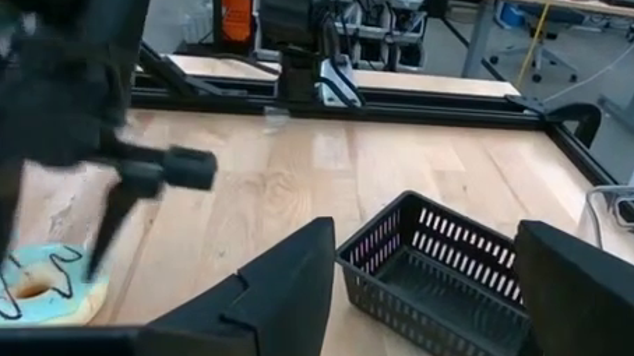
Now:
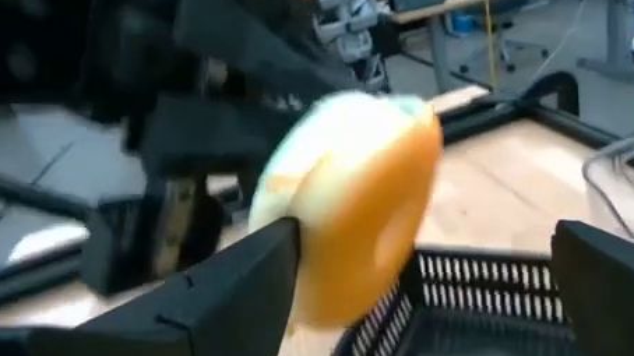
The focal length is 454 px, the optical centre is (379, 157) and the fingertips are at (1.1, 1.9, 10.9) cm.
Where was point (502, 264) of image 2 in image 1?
[481, 237]
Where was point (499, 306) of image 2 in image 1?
[470, 269]
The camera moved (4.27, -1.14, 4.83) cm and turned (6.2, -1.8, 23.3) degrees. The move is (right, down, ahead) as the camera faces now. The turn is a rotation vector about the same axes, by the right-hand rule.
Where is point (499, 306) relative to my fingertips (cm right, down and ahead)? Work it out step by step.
In image 1: (470, 269)
Lens distortion: small
Without the rotation = (470, 269) rotated by (-6.2, 1.8, -23.3) degrees = (536, 272)
Disparity in x = 536 - 499 = 37 px
Pixels from centre = 536 - 379 = 157 px
Depth = (focal length × move right - pixels from centre × move ahead) / disparity = (454 × 4.27 - 157 × 4.83) / 37 = (1938.58 - 758.31) / 37 = 1180.27 / 37 = 31.9 cm
Right of the camera = (x - centre x) × depth / focal length = (499 - 379) × 31.9 / 454 = 8.4 cm
Down from the camera = (y - centre y) × depth / focal length = (306 - 157) × 31.9 / 454 = 10.5 cm
From the fingertips = (right, down, depth) - fingertips = (8.4, 10.5, 31.9) - (1.1, 1.9, 10.9) = (7.3, 8.6, 21.0) cm
Would closing now pinch that exact spot? no
